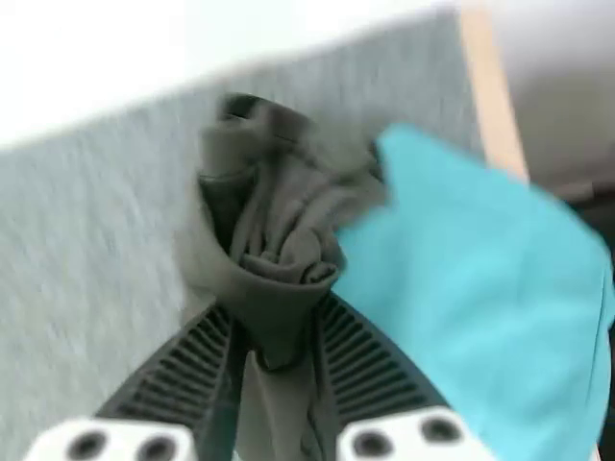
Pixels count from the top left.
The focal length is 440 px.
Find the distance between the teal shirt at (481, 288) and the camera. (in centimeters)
Approximately 23.7 cm.
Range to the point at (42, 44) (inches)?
Approximately 15.0 in.
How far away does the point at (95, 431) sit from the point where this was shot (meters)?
Approximately 0.074 m.
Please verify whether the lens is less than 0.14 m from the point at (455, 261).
No.
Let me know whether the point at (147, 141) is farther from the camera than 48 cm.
No.
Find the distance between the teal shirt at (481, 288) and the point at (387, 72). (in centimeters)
Approximately 15.3 cm.
